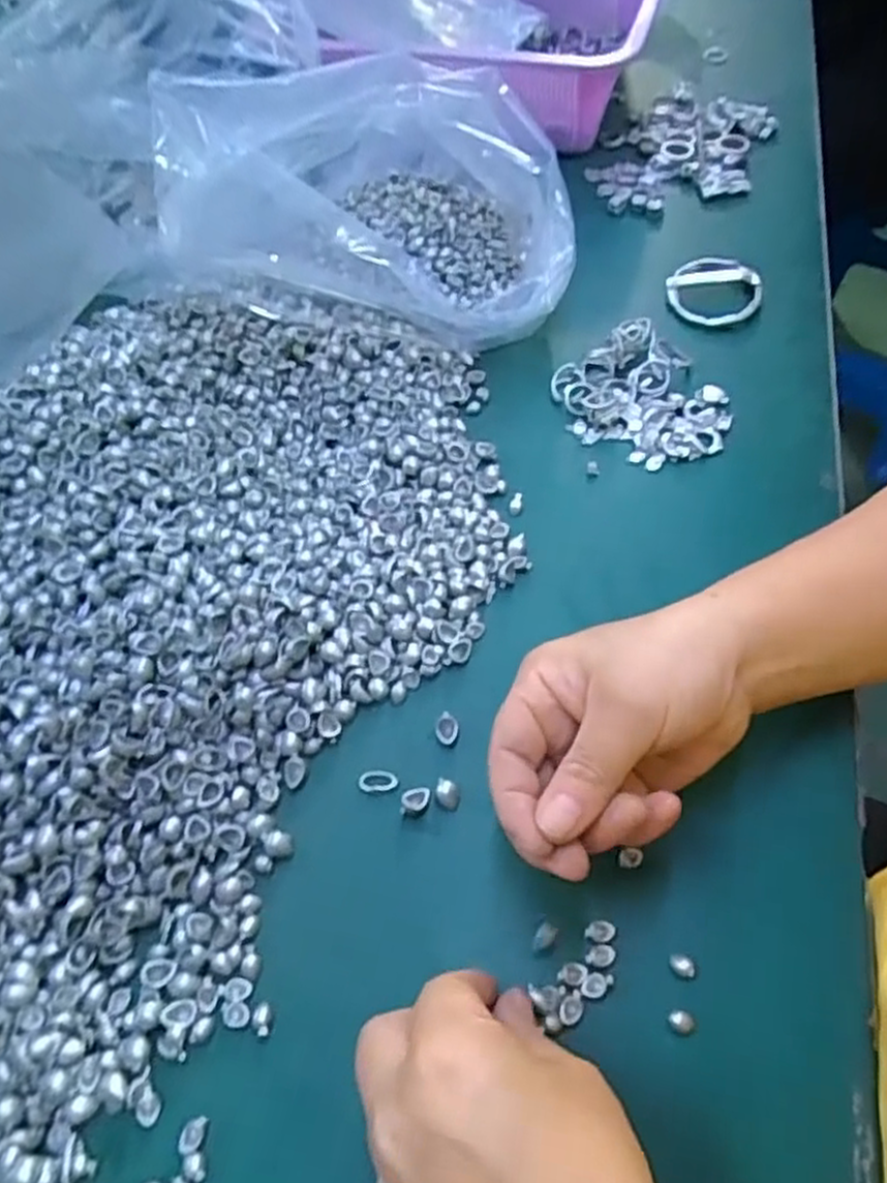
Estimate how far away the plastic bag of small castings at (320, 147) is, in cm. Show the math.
Edges: (157, 203), (571, 203)
True size: about 24.8 cm
Apparent size = 571 - 157 = 414 px
Focal length: about 790 px
Depth = focal length * true size / apparent size = 790 * 24.8 / 414 = 47.3 cm
